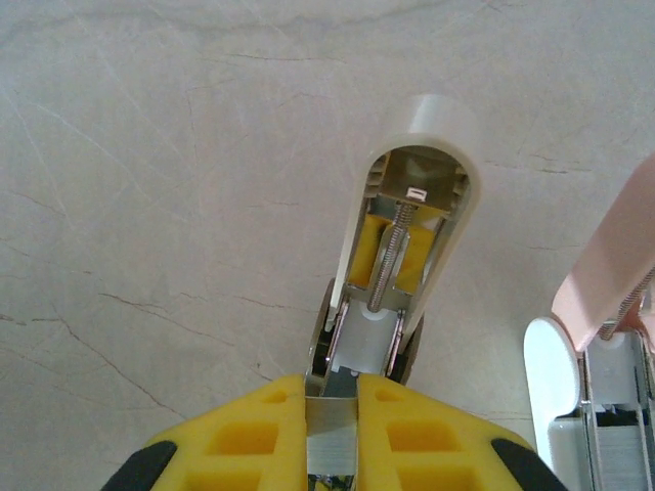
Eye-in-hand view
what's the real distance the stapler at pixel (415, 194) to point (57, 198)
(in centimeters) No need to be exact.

Around 13 cm.

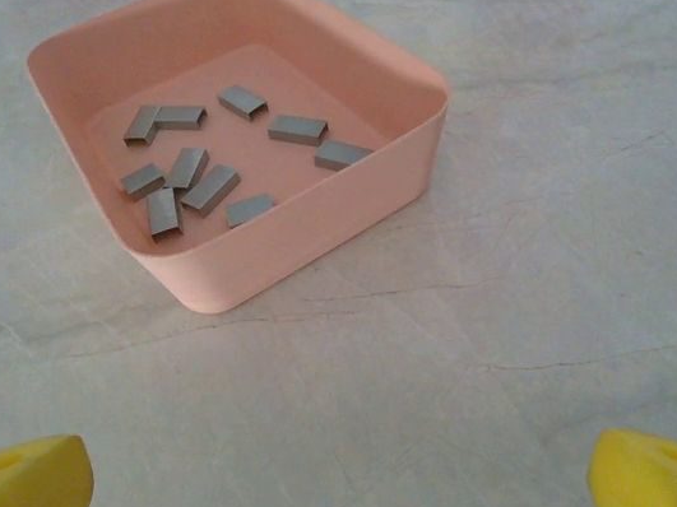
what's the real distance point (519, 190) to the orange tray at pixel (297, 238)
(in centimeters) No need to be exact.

Around 10 cm.

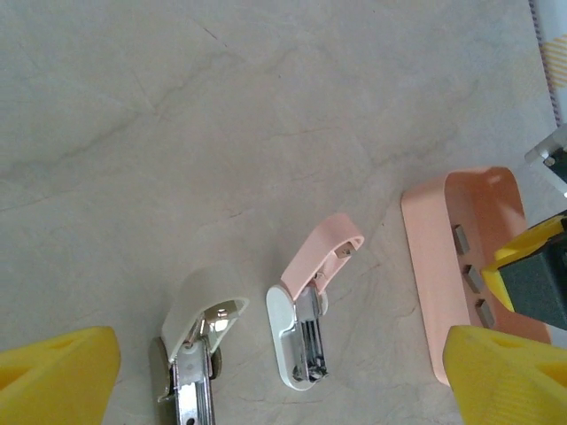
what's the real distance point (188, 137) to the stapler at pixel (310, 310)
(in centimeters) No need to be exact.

Around 12 cm.

